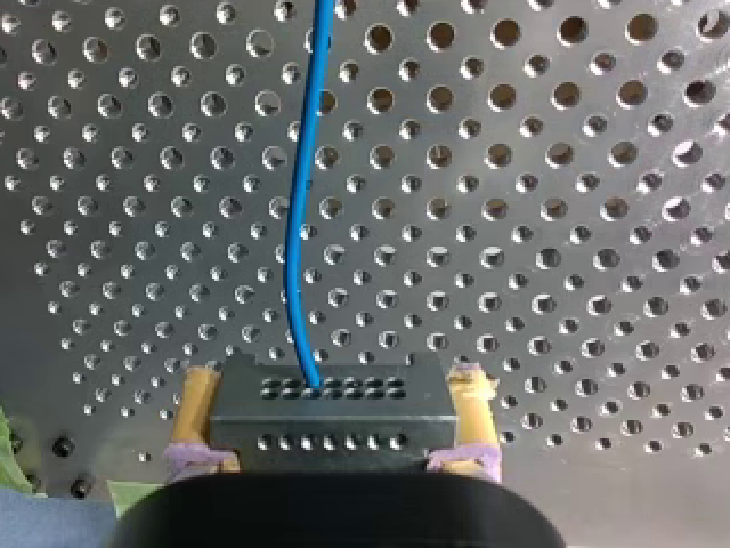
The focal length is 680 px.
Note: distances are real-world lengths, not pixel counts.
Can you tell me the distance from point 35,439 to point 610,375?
280 millimetres

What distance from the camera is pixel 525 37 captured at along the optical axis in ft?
0.722

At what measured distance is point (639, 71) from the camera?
22.1cm

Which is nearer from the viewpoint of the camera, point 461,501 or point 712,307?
point 461,501

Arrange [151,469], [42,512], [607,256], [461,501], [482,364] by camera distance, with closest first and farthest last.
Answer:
[461,501], [607,256], [482,364], [151,469], [42,512]

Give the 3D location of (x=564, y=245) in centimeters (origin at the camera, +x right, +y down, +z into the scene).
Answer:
(7.2, -1.0, 25.4)

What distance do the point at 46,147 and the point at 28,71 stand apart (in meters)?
0.028

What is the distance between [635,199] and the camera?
24.2cm

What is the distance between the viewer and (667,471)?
0.992ft

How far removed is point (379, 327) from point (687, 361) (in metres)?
0.119

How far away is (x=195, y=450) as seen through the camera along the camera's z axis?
0.352ft

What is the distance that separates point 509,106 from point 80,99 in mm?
152

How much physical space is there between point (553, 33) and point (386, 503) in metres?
0.180

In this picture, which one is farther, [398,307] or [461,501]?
[398,307]

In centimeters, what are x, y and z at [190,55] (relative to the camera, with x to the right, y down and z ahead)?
(-5.9, -7.4, 23.4)

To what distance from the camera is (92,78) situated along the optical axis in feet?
0.794

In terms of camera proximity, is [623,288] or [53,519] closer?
[623,288]

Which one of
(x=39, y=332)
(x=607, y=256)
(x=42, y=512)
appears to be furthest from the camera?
(x=42, y=512)

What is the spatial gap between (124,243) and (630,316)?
0.201 meters

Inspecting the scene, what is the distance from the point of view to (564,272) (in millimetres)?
260

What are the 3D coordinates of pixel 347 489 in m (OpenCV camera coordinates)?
(-0.002, 0.026, 0.082)

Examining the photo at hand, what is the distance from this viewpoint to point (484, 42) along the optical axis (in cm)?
22.2

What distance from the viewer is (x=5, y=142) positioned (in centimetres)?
26.0
